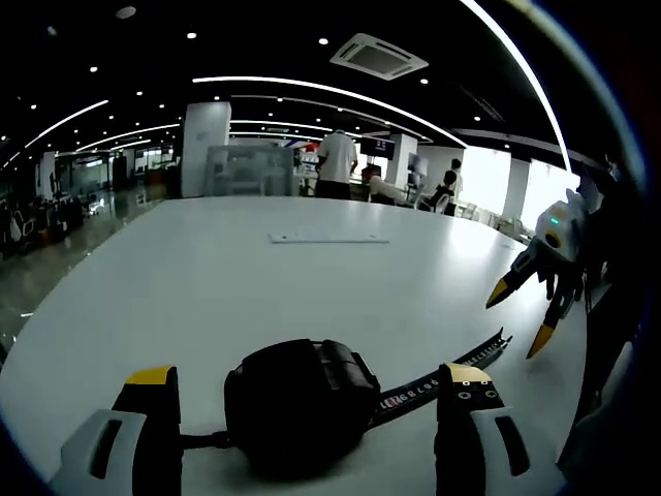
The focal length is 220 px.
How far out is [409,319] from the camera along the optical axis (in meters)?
0.250

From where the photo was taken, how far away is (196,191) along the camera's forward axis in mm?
4233

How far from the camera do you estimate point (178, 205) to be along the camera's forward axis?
641mm

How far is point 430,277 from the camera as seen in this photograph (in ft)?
1.190

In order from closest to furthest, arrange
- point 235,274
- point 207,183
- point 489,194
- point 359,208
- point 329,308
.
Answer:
point 329,308 → point 235,274 → point 359,208 → point 207,183 → point 489,194

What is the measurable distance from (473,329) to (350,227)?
408 millimetres

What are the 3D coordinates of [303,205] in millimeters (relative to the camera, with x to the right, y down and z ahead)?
(-64, -201, 767)

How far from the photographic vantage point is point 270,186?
105.3cm

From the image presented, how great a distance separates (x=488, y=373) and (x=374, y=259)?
28.3 cm

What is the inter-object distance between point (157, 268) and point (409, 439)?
1.252ft

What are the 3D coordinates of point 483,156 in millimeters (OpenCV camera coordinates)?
(4344, -2787, 4133)

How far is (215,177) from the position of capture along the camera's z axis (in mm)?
976

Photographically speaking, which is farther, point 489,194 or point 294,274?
point 489,194

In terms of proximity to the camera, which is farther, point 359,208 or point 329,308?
point 359,208

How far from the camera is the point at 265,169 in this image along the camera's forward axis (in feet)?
3.383

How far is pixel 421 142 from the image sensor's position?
5628mm

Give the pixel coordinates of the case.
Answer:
(298,403)

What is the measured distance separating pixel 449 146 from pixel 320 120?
388.9 centimetres
